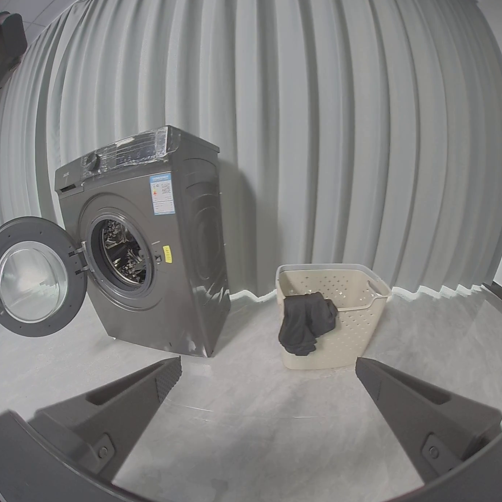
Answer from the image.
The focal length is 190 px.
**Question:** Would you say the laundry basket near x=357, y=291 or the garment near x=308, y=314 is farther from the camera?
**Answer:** The laundry basket.

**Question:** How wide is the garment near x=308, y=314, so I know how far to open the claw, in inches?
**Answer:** 5.8 in.

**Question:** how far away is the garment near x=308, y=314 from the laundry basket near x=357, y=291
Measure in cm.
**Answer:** 37.3 cm.

